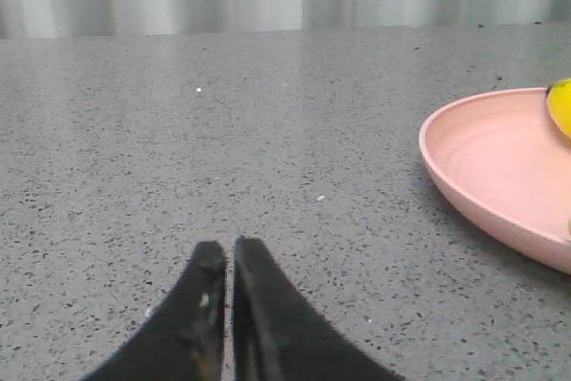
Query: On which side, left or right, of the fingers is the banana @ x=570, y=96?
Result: Right
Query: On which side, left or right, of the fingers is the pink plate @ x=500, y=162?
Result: Right
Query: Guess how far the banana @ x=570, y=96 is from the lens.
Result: 33.3 centimeters
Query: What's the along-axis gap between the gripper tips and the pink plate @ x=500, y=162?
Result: 21.1 centimeters
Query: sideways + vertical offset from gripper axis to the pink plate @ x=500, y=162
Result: Right: 16.4 centimeters; down: 5.5 centimeters
